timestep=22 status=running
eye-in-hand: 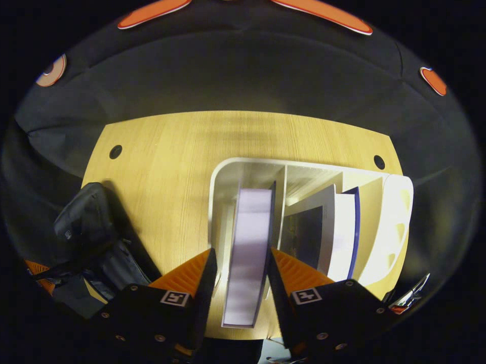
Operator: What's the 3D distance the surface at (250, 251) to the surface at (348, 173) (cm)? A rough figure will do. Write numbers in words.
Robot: eighteen centimetres
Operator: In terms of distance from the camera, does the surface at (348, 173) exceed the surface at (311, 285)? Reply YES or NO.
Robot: YES
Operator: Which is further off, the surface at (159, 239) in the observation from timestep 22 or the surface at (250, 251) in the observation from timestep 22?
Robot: the surface at (159, 239) in the observation from timestep 22
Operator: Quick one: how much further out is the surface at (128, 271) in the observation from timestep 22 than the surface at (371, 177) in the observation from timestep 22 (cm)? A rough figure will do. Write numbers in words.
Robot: five centimetres
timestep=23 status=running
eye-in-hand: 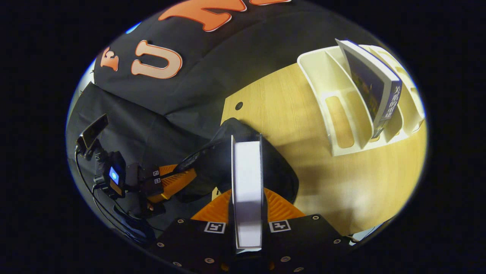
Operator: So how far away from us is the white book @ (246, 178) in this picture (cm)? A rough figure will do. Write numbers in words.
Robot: fourteen centimetres
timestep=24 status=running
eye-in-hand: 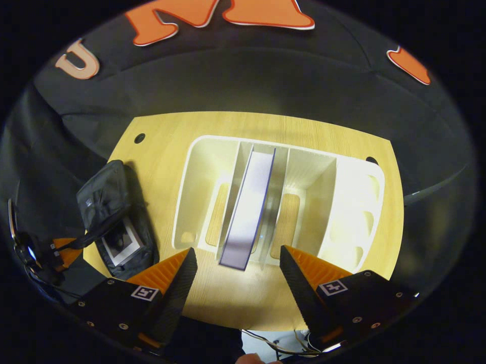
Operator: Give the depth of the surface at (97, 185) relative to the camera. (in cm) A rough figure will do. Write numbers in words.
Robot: thirty-nine centimetres
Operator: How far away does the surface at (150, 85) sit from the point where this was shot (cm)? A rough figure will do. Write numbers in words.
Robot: thirty-four centimetres
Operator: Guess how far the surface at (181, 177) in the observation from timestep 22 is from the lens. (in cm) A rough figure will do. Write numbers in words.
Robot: thirty-seven centimetres
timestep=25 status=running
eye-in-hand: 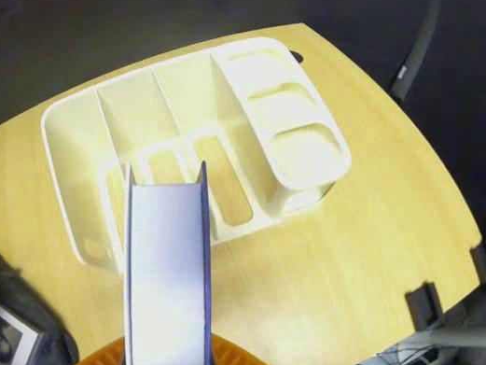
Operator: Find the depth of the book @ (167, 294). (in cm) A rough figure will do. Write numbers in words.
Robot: eleven centimetres
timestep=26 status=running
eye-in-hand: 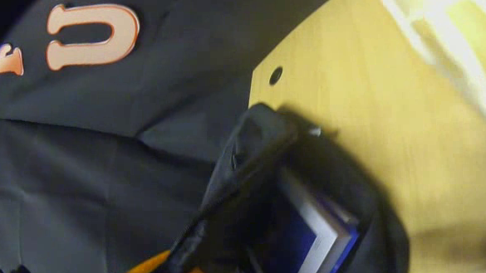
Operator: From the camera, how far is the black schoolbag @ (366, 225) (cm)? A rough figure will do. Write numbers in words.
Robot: twenty-one centimetres
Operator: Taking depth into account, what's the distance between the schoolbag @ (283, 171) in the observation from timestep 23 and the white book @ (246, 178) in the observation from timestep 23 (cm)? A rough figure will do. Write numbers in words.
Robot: twenty-two centimetres
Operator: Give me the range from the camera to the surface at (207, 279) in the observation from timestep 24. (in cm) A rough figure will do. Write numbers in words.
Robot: thirty-four centimetres
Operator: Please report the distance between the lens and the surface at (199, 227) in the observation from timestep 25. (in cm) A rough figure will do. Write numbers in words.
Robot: thirteen centimetres
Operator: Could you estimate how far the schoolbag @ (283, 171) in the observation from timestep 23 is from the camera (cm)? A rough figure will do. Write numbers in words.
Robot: thirty-two centimetres
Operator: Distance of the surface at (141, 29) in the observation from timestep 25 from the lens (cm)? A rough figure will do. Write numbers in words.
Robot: forty-seven centimetres
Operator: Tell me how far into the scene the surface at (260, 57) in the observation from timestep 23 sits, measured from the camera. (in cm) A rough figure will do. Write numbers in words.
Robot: forty-one centimetres
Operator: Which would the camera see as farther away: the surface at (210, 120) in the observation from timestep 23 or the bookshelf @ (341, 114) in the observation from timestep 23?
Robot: the surface at (210, 120) in the observation from timestep 23
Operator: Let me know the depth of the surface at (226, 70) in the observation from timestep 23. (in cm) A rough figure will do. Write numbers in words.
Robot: forty-nine centimetres
